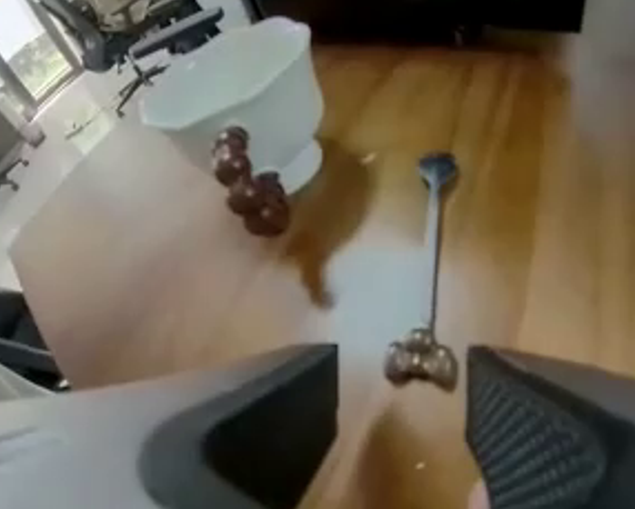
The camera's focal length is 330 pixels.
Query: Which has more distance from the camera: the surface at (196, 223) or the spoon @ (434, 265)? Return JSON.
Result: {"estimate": "surface at (196, 223)"}
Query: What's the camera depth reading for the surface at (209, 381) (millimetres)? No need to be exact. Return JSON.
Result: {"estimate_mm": 79}
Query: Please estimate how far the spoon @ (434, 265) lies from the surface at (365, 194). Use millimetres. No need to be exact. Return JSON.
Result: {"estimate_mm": 65}
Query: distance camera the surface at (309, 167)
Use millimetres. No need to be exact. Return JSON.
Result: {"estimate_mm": 219}
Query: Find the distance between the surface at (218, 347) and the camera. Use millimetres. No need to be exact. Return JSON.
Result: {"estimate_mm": 182}
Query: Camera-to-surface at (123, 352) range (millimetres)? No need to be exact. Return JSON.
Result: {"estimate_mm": 205}
